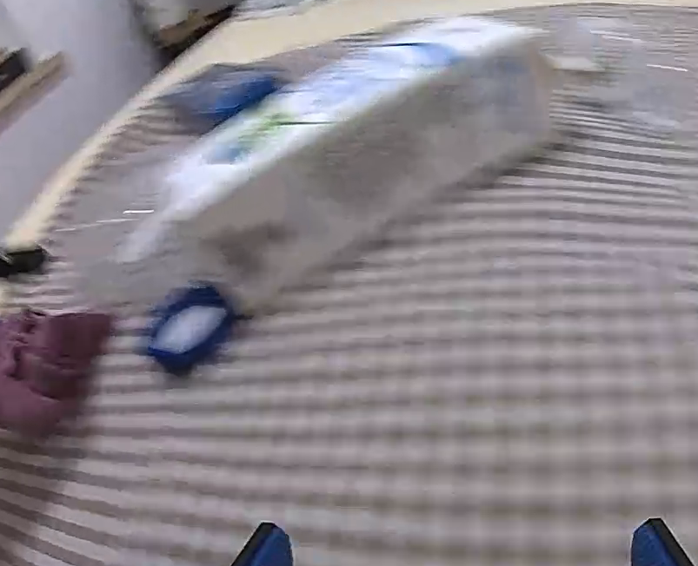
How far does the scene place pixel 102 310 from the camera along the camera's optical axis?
13.14 inches

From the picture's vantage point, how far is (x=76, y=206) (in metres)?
0.468

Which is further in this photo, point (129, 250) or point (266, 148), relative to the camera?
point (129, 250)

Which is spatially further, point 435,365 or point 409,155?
point 409,155

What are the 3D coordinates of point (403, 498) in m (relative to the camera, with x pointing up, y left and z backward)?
(-0.070, -0.017, -0.163)

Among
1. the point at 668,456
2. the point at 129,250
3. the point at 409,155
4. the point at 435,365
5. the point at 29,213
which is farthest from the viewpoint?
the point at 29,213

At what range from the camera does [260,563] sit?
0.095 metres

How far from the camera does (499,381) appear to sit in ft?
0.599

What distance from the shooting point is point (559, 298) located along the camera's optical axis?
0.661 feet

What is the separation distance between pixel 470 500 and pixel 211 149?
7.62 inches

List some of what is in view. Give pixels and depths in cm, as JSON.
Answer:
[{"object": "white carton", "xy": [362, 160], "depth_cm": 22.4}, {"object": "round blue lid", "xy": [193, 331], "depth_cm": 24.9}]

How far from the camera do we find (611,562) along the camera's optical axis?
0.121 metres

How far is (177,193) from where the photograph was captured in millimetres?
226

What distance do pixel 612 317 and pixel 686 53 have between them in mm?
319

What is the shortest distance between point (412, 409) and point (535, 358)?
0.049m

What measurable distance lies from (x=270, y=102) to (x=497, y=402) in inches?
7.28

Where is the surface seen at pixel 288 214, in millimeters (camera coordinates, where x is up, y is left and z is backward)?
(29, 26, -221)

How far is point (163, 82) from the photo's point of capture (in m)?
0.875
